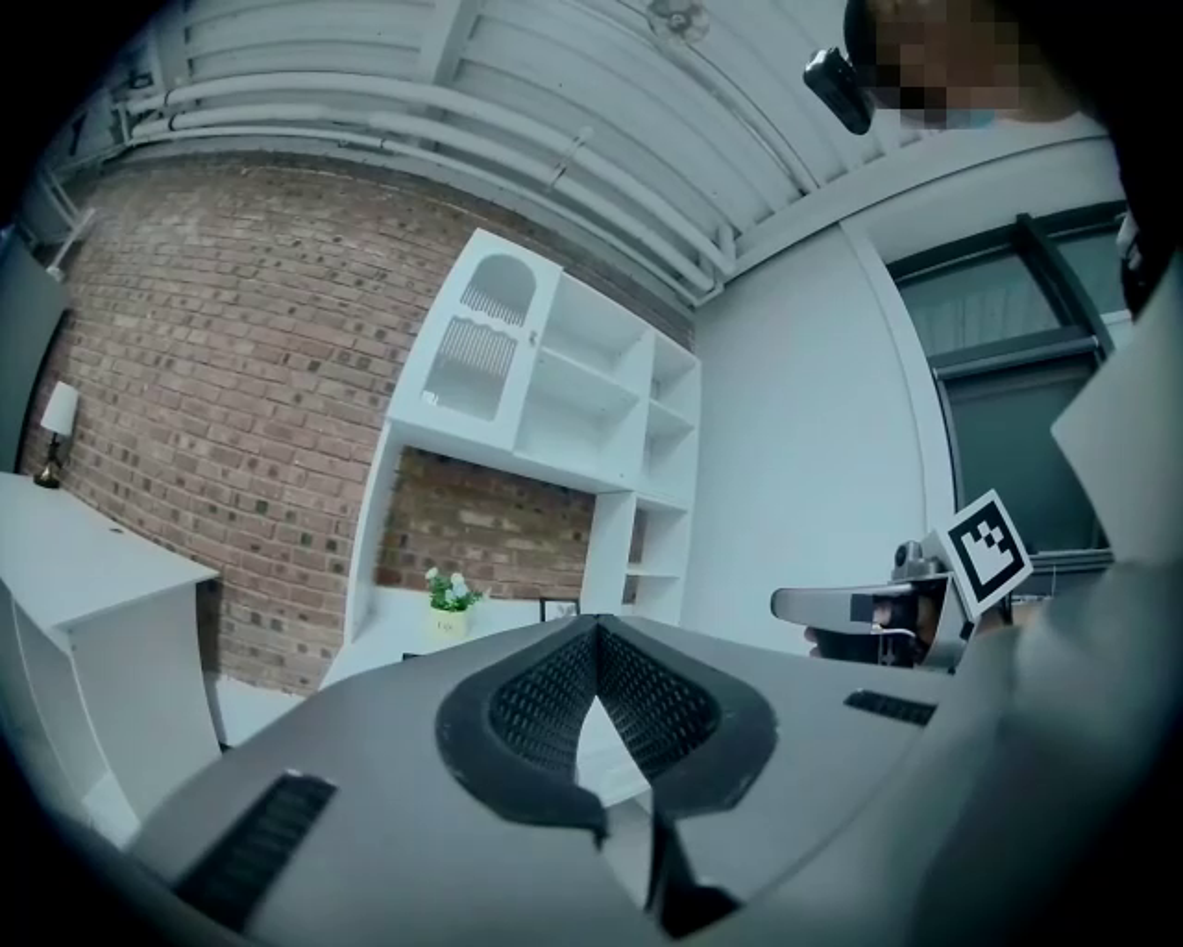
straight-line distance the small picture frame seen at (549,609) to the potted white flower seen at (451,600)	14 inches
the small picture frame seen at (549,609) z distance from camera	35 inches
